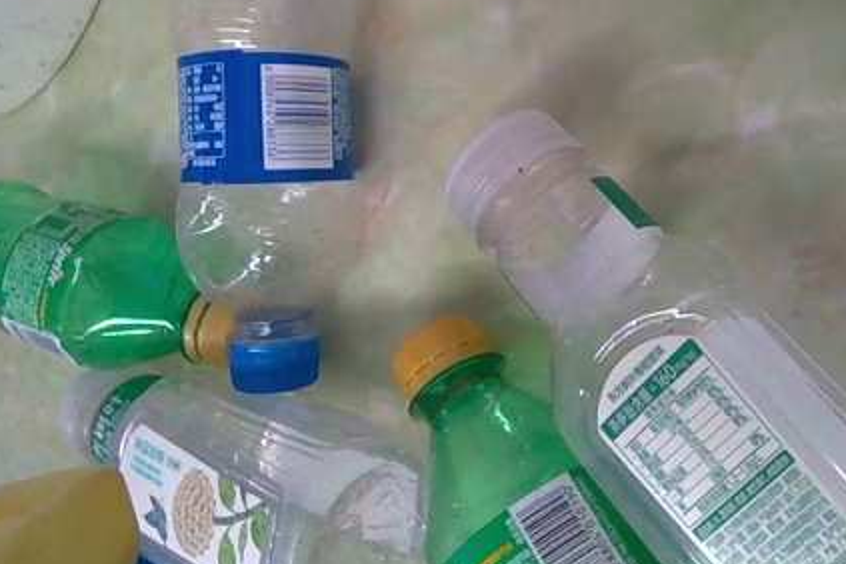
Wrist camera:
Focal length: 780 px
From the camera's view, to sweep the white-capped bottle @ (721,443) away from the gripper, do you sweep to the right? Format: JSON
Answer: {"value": "yes"}
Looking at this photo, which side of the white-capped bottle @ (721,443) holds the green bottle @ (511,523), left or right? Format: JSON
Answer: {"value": "left"}
